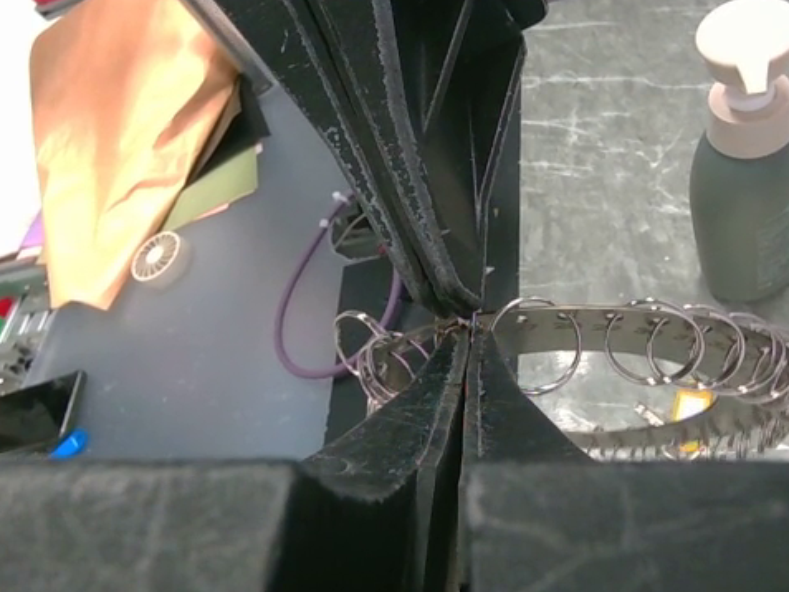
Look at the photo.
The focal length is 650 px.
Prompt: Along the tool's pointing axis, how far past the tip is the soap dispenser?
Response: 18.2 centimeters.

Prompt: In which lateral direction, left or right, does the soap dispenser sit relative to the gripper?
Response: Right.

